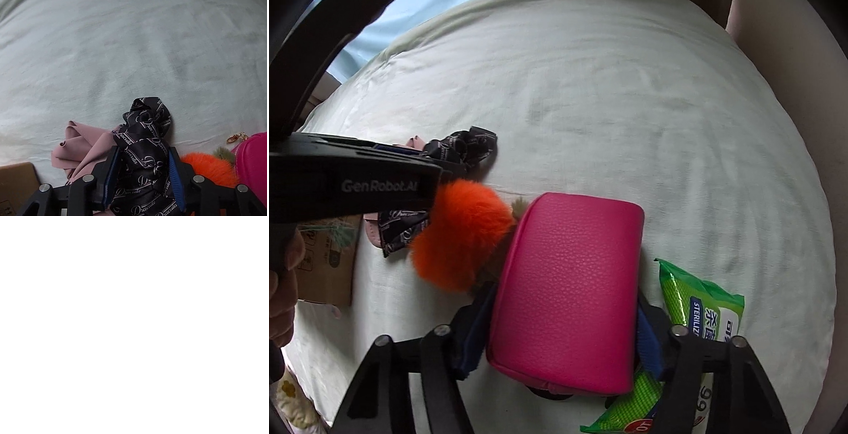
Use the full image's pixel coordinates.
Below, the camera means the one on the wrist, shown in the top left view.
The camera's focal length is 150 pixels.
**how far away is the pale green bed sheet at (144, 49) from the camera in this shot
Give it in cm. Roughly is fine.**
About 15 centimeters.

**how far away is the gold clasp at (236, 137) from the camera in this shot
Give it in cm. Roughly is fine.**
About 12 centimeters.

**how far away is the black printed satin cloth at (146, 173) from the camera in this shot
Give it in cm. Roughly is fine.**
About 9 centimeters.

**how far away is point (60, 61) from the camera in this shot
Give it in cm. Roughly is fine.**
About 16 centimeters.

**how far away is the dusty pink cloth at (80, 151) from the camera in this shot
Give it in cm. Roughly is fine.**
About 12 centimeters.

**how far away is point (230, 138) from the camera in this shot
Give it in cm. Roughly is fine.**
About 12 centimeters.

